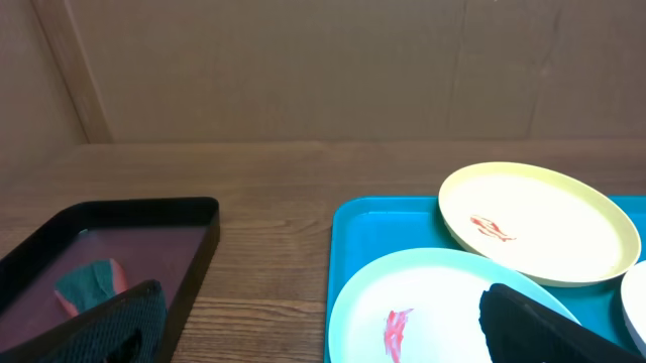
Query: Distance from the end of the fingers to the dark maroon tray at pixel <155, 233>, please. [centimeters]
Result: About 35.3 centimeters from the dark maroon tray at pixel <155, 233>.
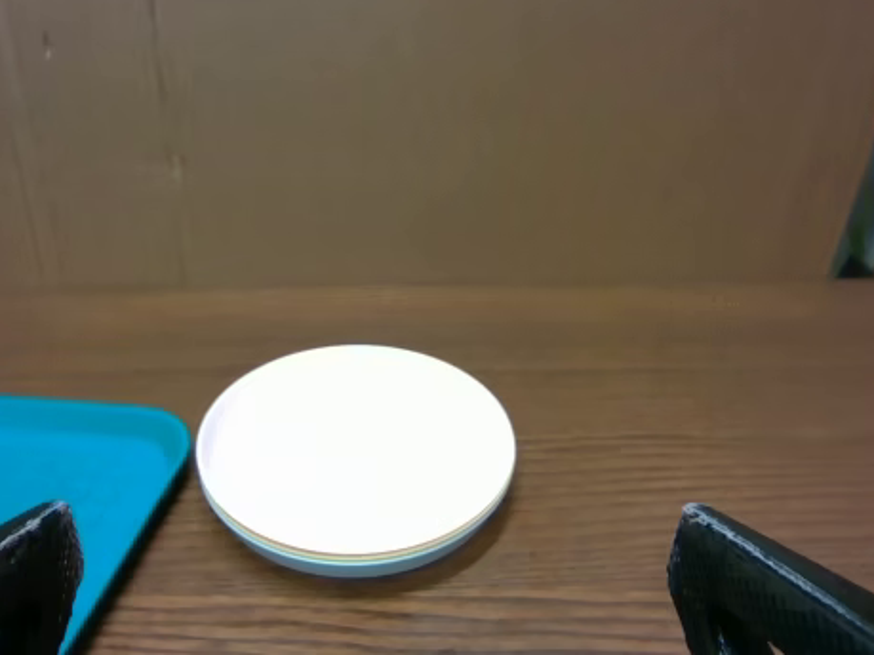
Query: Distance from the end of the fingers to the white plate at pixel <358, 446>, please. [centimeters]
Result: About 29.5 centimeters from the white plate at pixel <358, 446>.
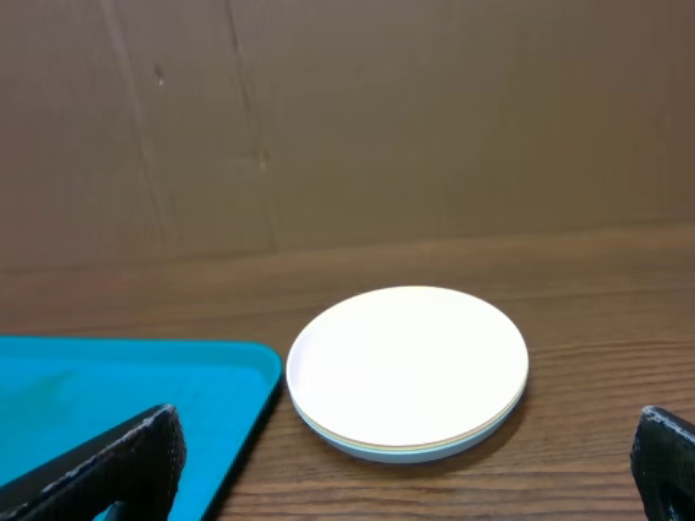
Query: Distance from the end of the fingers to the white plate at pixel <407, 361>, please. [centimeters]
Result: About 29.8 centimeters from the white plate at pixel <407, 361>.
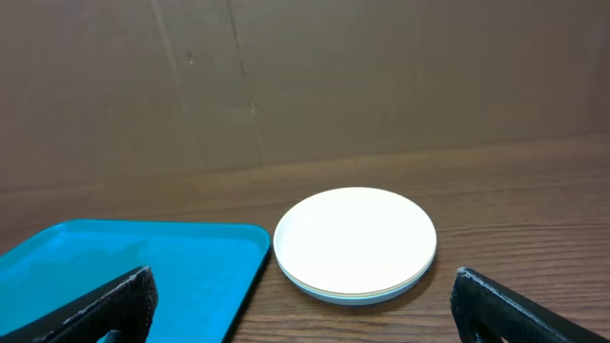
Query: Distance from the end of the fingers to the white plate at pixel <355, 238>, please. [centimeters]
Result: About 29.6 centimeters from the white plate at pixel <355, 238>.
